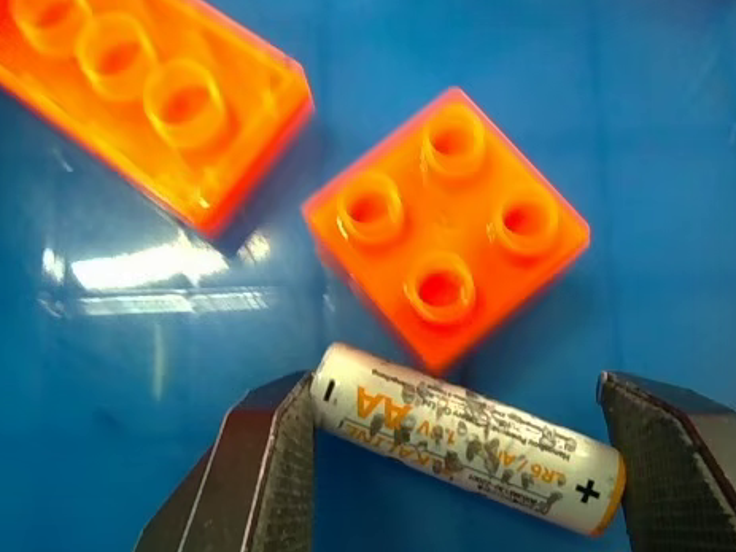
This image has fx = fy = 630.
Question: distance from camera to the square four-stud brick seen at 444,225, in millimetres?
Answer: About 96 mm.

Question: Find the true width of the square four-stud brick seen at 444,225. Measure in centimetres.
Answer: 3.3 cm, roughly.

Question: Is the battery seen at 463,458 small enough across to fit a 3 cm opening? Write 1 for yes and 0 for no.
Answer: 1

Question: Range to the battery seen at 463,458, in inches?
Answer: 3.7 in from the camera.

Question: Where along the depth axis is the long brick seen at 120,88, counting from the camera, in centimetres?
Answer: 9.8 cm, roughly.

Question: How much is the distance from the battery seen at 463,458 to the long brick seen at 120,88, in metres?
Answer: Roughly 0.079 m.

